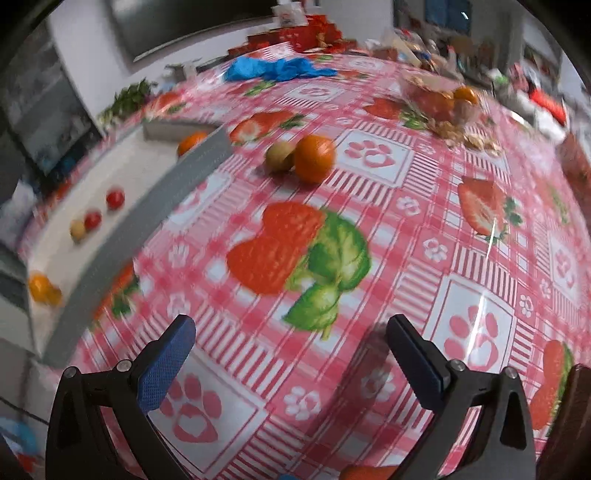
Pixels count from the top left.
Question: How far back from the lens is the desk near (480, 229)? No need to be exact.
Answer: 13 centimetres

Question: I'd like the distance from the camera to the greenish-brown fruit near (280, 157). No need to be exact.
Answer: 17 centimetres

Question: Depth comparison between the surface at (216, 175) and the surface at (478, 211): which is farther?
Answer: the surface at (216, 175)

Question: the surface at (397, 103) vs the surface at (225, 264), which is further away
Answer: the surface at (397, 103)

Question: Not the pixel distance, the real one: how far is the desk near (480, 229) from the surface at (229, 221)? No need to be exact.
Answer: 20 centimetres

